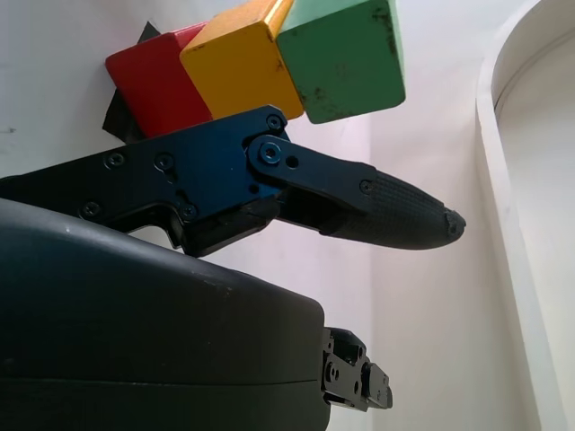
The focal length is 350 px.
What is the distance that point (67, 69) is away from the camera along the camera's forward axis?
0.164 metres

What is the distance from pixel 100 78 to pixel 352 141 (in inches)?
22.51

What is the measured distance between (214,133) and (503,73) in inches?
36.11

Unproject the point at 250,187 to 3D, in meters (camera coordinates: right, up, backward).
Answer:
(-0.012, 0.007, -0.091)

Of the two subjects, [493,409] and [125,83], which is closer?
[125,83]

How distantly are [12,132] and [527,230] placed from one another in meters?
0.819

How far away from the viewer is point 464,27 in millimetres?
883

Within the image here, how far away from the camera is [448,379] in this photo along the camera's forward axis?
62.4cm

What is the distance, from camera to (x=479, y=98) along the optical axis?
73.4cm

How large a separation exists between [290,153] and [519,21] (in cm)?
89.2

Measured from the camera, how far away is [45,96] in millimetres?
154

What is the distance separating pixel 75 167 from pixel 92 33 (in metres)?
0.149

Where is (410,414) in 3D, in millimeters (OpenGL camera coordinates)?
(204, -351, -620)

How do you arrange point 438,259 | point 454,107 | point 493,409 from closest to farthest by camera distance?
point 493,409 < point 438,259 < point 454,107

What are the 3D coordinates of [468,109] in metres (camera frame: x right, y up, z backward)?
(0.404, 0.248, -0.817)

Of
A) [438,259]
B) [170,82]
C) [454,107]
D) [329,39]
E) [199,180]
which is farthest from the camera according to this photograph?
[454,107]

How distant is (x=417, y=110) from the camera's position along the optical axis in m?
0.849

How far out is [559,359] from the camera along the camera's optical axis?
61.4 cm

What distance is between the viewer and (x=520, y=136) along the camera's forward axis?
78.2 centimetres

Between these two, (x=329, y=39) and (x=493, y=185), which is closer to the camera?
(x=329, y=39)

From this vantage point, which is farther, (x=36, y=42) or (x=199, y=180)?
(x=36, y=42)

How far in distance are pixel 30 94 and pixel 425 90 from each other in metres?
0.874

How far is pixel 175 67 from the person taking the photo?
172 millimetres
